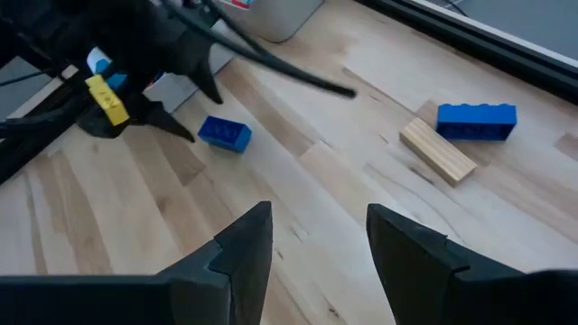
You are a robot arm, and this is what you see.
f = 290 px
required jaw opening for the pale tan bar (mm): 28
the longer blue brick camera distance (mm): 266
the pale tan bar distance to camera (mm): 284
